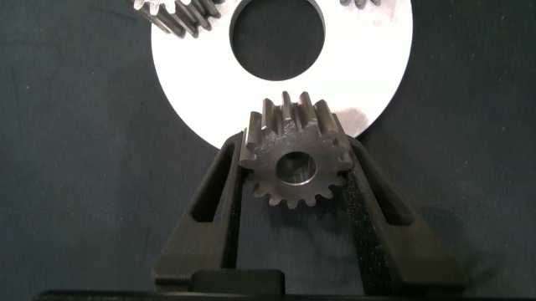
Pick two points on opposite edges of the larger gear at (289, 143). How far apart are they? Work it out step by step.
Actual size: about 4.5 cm
Endpoints: (270, 100), (315, 198)
Apparent size = sqrt((315 - 270)^2 + (198 - 100)^2) = 108 px
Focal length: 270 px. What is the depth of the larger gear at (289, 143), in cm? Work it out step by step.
Distance from the camera = focal length * actual size / apparent size = 270 * 4.5 / 108 = 11.2 cm
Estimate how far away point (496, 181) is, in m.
0.148
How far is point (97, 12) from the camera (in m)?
0.157
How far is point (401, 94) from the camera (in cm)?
14.8
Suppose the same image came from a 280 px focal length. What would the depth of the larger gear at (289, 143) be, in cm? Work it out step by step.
Distance from the camera = focal length * actual size / apparent size = 280 * 4.5 / 108 = 11.7 cm
